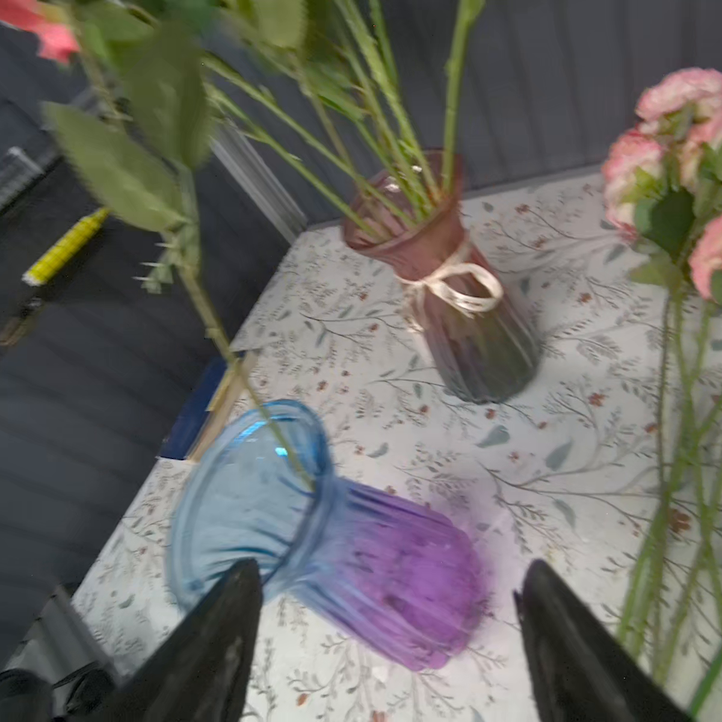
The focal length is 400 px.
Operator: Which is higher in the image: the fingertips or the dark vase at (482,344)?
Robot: The dark vase at (482,344) is higher in the image.
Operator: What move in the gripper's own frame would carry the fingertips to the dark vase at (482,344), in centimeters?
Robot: Shift 8.2 cm right, 6.3 cm down and 25.0 cm forward.
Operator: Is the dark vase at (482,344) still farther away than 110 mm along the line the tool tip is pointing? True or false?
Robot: true
